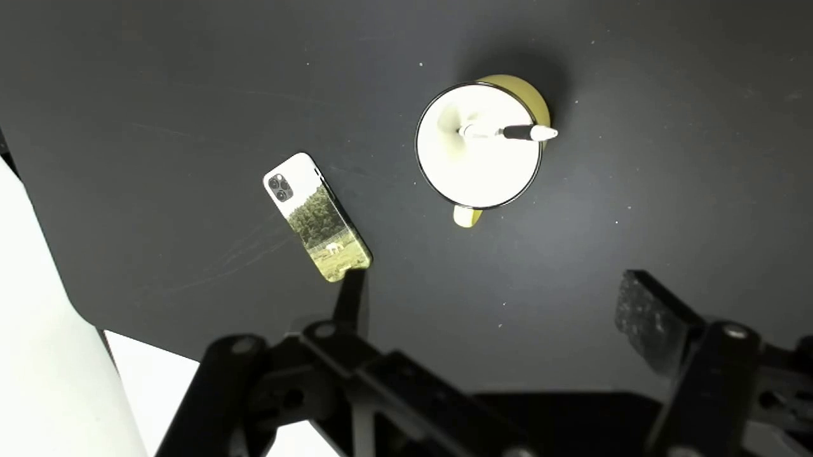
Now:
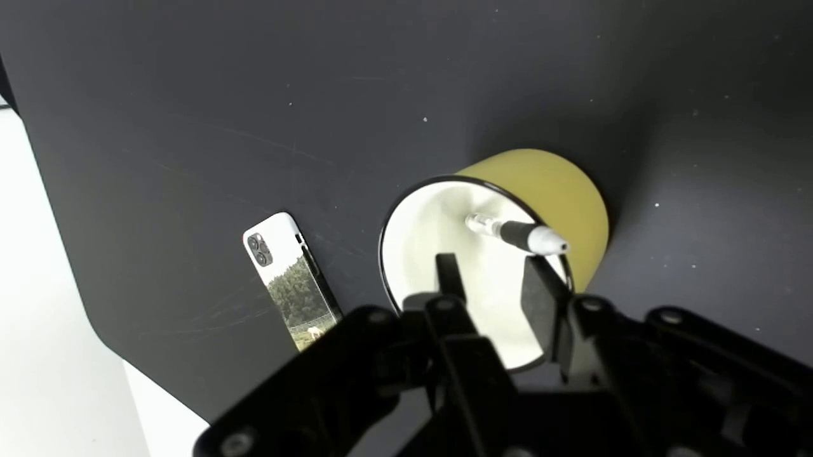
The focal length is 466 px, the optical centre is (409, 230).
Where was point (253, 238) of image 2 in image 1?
[273, 179]
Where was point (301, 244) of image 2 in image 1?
[319, 176]
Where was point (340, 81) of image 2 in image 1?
[352, 41]
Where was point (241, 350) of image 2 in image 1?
[255, 285]
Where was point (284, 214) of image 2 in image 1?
[302, 154]
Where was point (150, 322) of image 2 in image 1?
[152, 284]
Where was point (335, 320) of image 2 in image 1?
[352, 232]
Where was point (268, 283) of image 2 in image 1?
[288, 215]
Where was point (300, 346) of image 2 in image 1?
[318, 264]
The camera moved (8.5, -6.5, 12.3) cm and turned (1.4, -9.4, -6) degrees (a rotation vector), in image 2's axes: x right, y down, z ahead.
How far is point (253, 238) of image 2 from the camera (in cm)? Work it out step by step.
Same point in image 1: (273, 179)
Lens distortion: small
Without the rotation = (273, 179) rotated by (-1.4, 9.4, 6) degrees = (358, 182)
Parallax in x = 358 − 253 = 105 px
Pixels from centre = 358 − 409 = -51 px
Depth = (focal length × move right − pixels from centre × move ahead) ÷ parallax = (466 × 8.5 − (-51) × 12.3) ÷ 105 = (3961 − (-627.3)) ÷ 105 = 4588.3 ÷ 105 = 43.7 cm
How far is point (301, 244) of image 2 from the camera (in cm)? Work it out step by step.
Same point in image 1: (319, 176)
Lens distortion: small
Without the rotation = (319, 176) rotated by (-1.4, 9.4, 6) degrees = (402, 183)
Parallax in x = 402 − 301 = 101 px
Pixels from centre = 402 − 409 = -7 px
Depth = (focal length × move right − pixels from centre × move ahead) ÷ parallax = (466 × 8.5 − (-7) × 12.3) ÷ 101 = (3961 − (-86.1)) ÷ 101 = 4047.1 ÷ 101 = 40.1 cm
